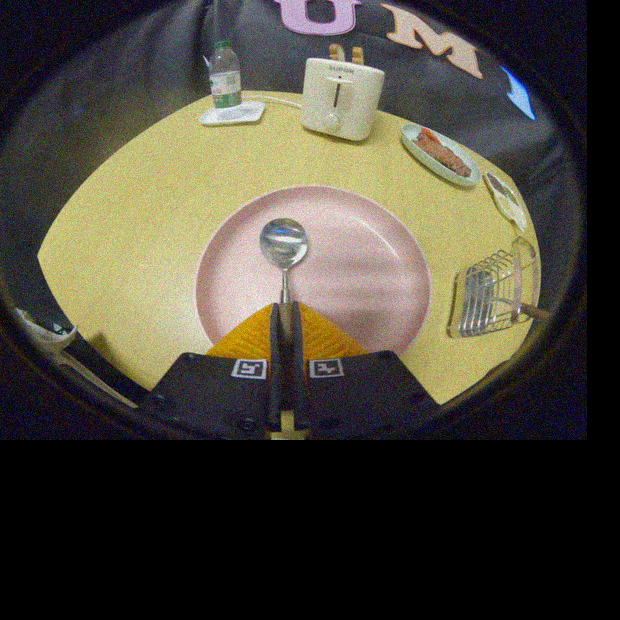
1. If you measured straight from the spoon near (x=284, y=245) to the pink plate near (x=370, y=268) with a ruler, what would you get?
Roughly 8.6 centimeters
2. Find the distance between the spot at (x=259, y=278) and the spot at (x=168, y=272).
Roughly 9.9 centimeters
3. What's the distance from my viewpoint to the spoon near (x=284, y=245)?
Roughly 18.0 centimeters
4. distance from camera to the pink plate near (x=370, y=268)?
Roughly 17.6 centimeters
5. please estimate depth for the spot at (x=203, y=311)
Roughly 13.1 centimeters
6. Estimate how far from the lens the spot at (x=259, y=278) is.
Roughly 16.8 centimeters
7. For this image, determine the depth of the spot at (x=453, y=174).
Roughly 24.8 centimeters
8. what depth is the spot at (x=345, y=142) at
Roughly 31.8 centimeters
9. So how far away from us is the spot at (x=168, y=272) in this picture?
Roughly 17.2 centimeters
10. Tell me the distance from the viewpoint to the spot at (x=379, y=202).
Roughly 23.6 centimeters
